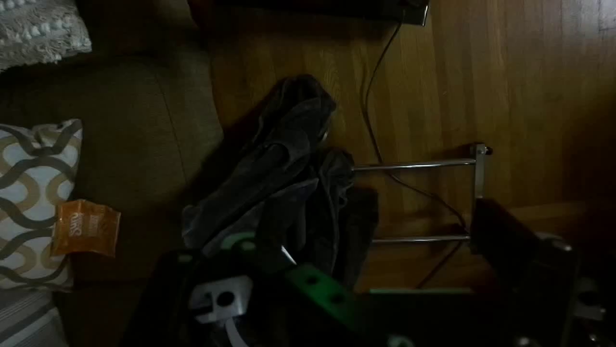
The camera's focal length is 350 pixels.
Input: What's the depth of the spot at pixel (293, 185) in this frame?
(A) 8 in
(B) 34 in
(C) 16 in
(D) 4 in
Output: B
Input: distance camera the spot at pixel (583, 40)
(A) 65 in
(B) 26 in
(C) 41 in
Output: C
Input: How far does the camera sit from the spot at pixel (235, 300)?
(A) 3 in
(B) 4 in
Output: B
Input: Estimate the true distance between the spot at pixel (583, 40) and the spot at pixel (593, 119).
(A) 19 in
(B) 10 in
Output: B
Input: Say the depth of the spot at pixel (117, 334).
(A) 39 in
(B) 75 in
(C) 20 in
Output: A
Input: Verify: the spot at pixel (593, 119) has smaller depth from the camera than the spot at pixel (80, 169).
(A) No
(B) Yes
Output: A
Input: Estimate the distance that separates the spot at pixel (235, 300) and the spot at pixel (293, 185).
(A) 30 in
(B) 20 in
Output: A
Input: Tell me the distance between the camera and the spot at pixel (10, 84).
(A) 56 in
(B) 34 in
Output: B
